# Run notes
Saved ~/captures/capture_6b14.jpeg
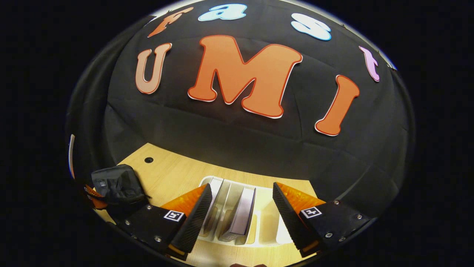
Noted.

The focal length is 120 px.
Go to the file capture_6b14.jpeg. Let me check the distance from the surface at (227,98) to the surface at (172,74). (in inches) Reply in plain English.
About 10.6 inches.
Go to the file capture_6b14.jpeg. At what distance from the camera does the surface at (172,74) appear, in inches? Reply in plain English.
Its depth is about 14.4 inches.
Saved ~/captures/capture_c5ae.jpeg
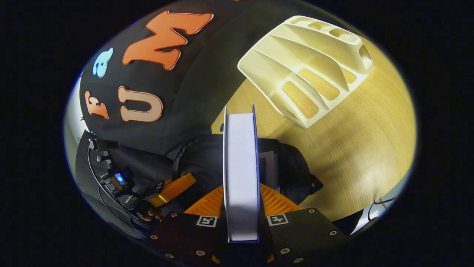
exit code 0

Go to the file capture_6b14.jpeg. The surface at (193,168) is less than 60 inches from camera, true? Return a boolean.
True
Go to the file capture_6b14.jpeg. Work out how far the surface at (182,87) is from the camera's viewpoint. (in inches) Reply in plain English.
Around 15.6 inches.
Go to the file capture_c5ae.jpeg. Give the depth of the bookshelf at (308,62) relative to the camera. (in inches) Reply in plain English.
Close to 10.8 inches.
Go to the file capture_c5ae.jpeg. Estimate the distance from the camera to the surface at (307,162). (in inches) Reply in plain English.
10.4 inches, roughly.
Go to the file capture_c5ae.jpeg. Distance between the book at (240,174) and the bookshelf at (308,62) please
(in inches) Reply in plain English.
The distance is about 17.2 inches.
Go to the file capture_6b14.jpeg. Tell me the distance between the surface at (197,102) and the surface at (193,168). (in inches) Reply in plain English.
It's about 14.8 inches.
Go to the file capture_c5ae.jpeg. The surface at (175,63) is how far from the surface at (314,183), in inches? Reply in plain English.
I'd say 26.8 inches.
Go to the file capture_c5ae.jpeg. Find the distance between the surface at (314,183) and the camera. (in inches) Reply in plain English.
I'd estimate 8.8 inches.
